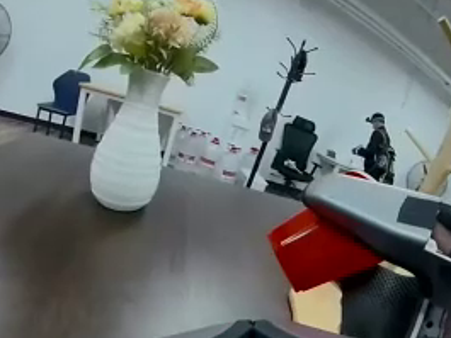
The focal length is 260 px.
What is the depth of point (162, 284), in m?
0.252
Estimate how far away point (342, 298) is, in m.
0.175
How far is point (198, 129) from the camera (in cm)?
309.5
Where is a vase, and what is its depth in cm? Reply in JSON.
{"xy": [126, 170], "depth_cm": 32.1}
